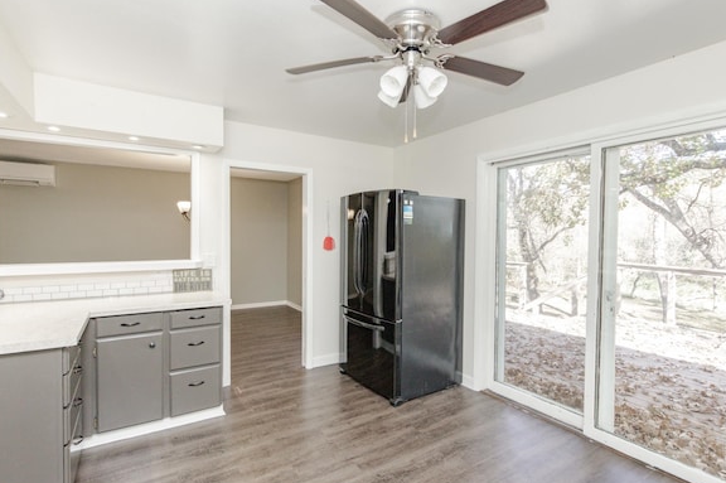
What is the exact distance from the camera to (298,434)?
2.64m

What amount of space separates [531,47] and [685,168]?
3.90 ft

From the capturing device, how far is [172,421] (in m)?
2.72

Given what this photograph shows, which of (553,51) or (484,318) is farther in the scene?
(484,318)

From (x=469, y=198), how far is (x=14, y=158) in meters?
3.55

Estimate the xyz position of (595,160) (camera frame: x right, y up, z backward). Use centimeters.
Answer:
(160, 55, -253)

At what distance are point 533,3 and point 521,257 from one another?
92.3 inches

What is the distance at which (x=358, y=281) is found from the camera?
349 centimetres

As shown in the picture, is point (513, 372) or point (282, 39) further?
point (513, 372)

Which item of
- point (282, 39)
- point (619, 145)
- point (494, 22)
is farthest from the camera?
point (619, 145)

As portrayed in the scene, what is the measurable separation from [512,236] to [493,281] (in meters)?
0.44

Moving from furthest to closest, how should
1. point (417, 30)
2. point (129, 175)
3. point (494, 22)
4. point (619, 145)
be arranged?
point (129, 175) > point (619, 145) > point (417, 30) > point (494, 22)

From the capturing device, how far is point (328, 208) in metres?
4.04

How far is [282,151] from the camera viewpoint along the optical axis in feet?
12.4

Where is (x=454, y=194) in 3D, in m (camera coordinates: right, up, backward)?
(0.88, 0.45, -3.59)

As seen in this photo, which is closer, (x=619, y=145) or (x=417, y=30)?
(x=417, y=30)

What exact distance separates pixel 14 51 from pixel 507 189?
3441 millimetres

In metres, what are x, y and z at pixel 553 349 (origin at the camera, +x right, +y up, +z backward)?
(1.55, -0.88, -3.00)

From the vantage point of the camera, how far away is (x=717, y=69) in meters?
1.95

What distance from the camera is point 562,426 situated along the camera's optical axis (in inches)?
107

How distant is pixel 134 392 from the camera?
256cm

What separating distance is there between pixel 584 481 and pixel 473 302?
154cm

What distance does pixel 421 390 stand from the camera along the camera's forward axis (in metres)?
3.22
